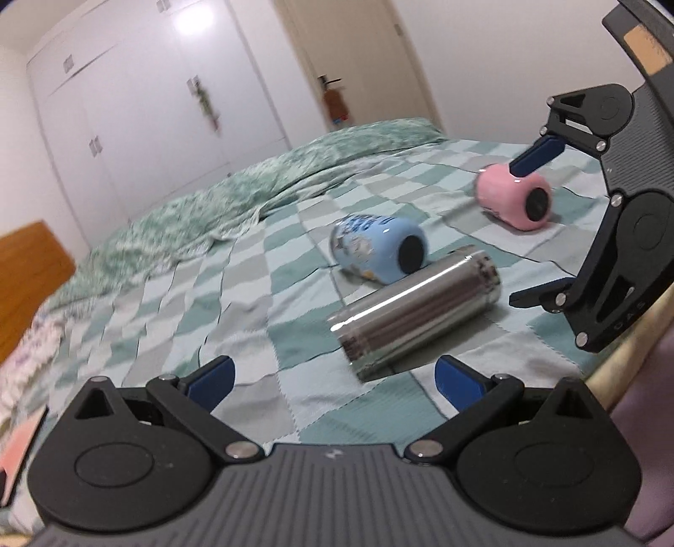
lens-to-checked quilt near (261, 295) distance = 0.484 meters.
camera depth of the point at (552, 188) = 0.412 meters.
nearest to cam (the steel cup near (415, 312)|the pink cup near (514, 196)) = The steel cup.
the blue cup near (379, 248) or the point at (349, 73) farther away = The point at (349, 73).
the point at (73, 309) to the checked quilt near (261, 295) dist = 0.909 meters.
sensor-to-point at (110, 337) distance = 0.593 meters.
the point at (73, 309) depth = 0.845 meters.
